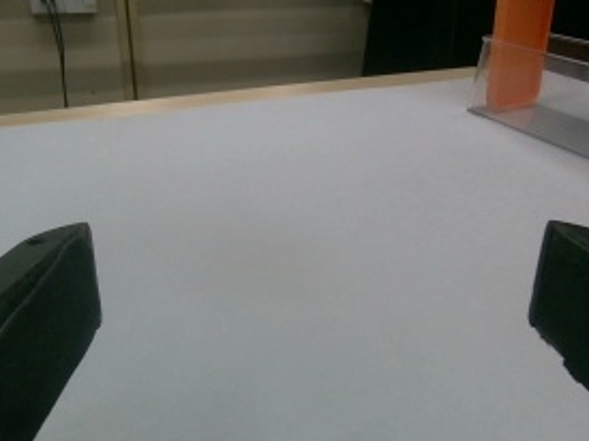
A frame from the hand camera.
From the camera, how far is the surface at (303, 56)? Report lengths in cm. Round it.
178

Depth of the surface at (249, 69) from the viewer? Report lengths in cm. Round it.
168

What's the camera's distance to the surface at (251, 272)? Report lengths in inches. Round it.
9

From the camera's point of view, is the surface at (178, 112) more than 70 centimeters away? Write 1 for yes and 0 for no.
0

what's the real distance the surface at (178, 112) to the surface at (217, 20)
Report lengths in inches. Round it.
49

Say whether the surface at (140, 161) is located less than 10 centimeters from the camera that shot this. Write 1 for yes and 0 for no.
0

